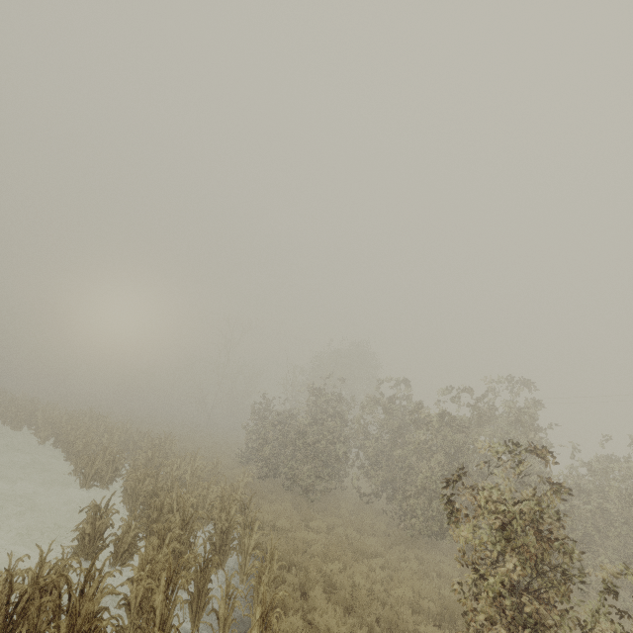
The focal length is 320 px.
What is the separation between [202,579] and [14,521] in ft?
28.1

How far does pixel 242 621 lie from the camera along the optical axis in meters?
6.97

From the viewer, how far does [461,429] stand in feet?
44.5

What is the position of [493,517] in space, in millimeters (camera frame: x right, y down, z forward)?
(2809, 3202, 5035)

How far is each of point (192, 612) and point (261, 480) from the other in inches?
448

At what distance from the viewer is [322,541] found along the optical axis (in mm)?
11203

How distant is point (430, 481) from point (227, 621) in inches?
334

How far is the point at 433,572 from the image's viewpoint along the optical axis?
418 inches

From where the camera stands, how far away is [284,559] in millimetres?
9273

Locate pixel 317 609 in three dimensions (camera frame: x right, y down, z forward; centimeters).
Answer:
(3, 630, 680)

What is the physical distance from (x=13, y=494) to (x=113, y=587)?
35.5 feet

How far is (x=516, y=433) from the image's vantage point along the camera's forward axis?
13.0m

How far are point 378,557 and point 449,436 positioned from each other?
524 cm

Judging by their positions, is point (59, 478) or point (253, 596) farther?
point (59, 478)

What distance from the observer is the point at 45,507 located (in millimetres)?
11781

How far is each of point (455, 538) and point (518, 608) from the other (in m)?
1.14

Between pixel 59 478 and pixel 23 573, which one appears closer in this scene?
pixel 23 573

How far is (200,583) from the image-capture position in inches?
262

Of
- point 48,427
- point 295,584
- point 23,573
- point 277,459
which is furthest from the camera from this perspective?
point 48,427

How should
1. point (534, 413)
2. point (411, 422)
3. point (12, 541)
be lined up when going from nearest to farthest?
point (12, 541) < point (534, 413) < point (411, 422)

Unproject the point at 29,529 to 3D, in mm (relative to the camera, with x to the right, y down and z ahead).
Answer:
(-9177, 6808, 10109)

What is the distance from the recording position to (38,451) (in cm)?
1845
